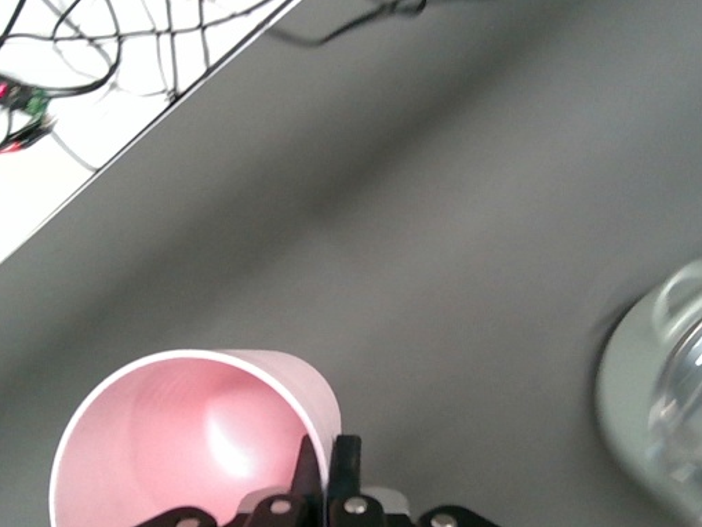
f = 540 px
Prompt: Range to the cup at column 173, row 457 (inches)?
Response: approx. 7.0 inches

Prompt: How far away does the surface at column 593, row 351 sit from the point where this was shot (inches)?
Response: approx. 22.1 inches

Prompt: Judging from the image, how far is the surface at column 642, row 87 from the cup at column 173, row 457 (inches)?
Response: approx. 22.6 inches

